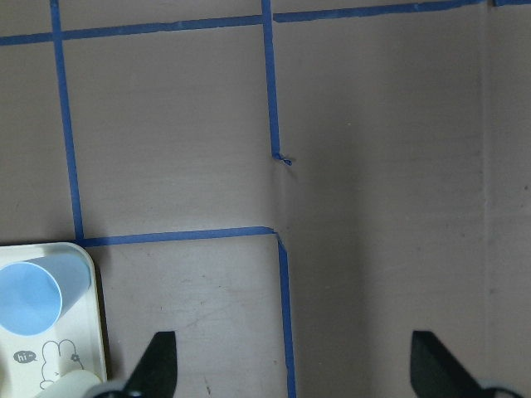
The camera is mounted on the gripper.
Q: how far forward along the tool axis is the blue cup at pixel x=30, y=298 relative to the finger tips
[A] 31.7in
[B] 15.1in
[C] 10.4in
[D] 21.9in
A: C
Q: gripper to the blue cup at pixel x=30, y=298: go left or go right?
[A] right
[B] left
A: B
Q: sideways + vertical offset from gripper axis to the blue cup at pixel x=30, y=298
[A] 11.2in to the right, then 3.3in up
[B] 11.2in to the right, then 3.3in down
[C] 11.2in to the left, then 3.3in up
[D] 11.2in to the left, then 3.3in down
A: D
